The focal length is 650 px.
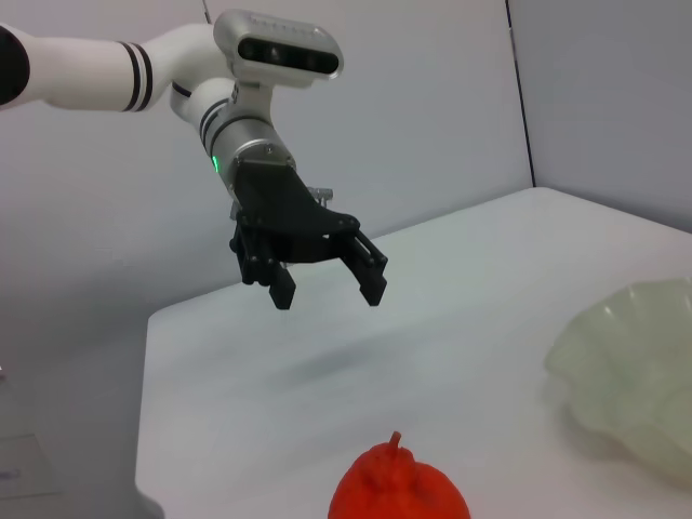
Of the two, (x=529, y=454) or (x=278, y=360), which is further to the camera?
(x=278, y=360)

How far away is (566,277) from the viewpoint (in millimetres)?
692

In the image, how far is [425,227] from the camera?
942 millimetres

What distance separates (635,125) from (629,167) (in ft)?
0.186

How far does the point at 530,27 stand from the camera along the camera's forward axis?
87.5 centimetres

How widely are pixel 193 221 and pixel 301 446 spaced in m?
0.429

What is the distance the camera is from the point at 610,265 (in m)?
0.691

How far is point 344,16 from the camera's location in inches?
33.01

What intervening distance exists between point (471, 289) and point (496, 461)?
0.286m

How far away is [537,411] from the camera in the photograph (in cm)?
49.6

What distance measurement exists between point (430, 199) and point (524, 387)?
1.571 ft

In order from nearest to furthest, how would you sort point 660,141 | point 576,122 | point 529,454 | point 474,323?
1. point 529,454
2. point 474,323
3. point 660,141
4. point 576,122

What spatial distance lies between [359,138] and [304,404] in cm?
43.7

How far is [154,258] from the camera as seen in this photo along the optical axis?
86.7cm

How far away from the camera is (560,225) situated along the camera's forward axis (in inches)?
32.60

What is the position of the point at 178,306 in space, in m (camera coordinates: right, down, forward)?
(-0.234, 0.061, 0.883)

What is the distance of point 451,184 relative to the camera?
96.5cm

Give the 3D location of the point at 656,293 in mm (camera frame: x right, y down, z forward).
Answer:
(233, 25, 506)

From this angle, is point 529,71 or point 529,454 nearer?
point 529,454

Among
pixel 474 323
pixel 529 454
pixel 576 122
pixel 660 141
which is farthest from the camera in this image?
pixel 576 122

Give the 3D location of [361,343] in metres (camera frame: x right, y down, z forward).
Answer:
(0.009, 0.083, 0.662)

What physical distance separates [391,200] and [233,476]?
0.526m

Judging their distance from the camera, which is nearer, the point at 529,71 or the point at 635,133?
the point at 635,133
